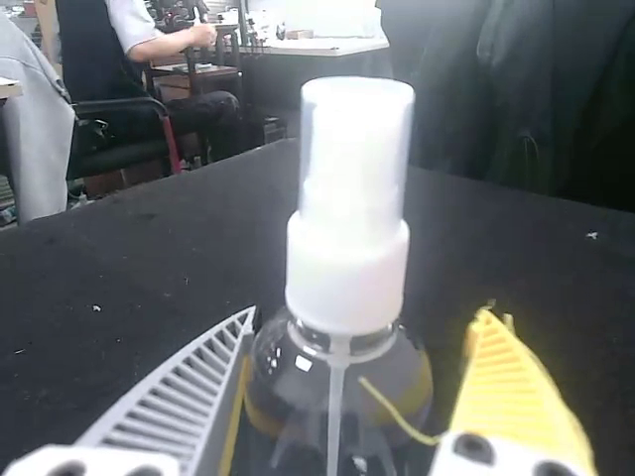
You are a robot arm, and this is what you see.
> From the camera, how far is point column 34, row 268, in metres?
about 0.319 m
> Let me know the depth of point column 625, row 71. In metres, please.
about 0.413 m
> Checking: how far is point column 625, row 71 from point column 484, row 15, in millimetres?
about 140 mm
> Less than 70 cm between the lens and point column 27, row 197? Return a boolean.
false
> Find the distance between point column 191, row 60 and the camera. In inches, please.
about 96.7 in
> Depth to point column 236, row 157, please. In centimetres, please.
about 52.7 cm
